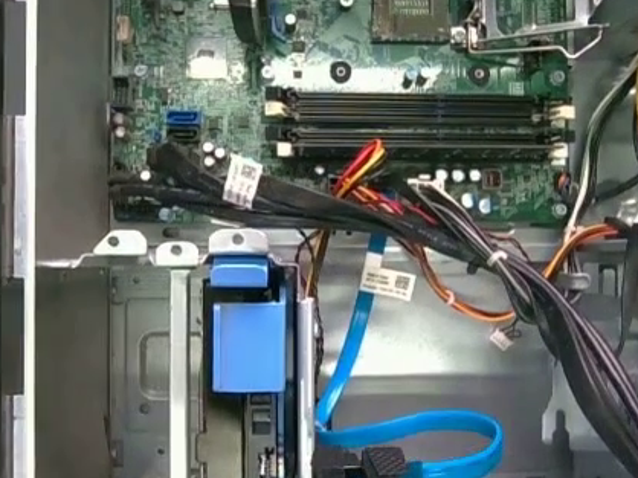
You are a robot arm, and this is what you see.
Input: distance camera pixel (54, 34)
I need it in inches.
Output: 8.2 inches
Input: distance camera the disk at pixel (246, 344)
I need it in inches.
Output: 7.0 inches
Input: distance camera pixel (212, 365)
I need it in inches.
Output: 7.1 inches
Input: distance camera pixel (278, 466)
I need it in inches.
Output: 7.2 inches
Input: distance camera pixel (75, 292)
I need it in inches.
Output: 10.4 inches
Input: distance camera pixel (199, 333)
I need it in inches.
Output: 7.2 inches
